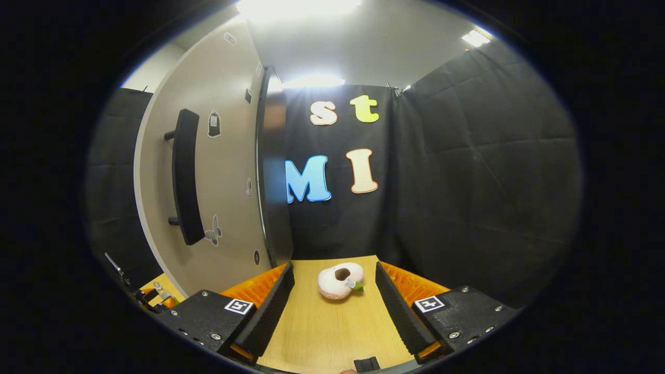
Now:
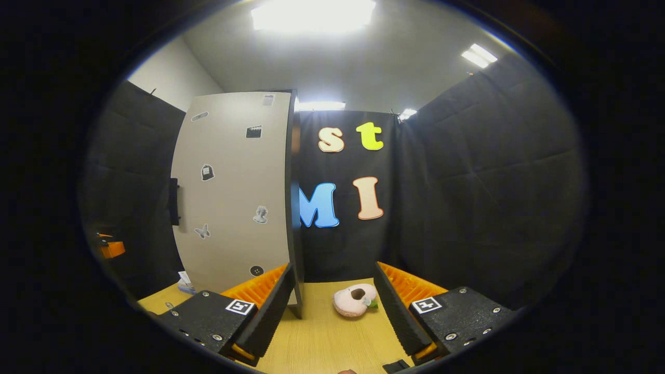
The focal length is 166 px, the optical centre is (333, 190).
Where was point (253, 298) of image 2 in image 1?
on the gripper
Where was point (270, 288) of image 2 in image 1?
on the gripper
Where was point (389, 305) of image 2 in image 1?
on the gripper
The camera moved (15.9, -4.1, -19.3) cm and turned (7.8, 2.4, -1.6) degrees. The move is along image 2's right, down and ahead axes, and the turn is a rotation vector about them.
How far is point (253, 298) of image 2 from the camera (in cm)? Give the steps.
Same point in image 1: it moves with the camera, so can't triangulate
Estimated depth ~ 7.8 cm
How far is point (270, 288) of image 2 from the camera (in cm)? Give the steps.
Same point in image 1: it moves with the camera, so can't triangulate
Estimated depth ~ 9.7 cm
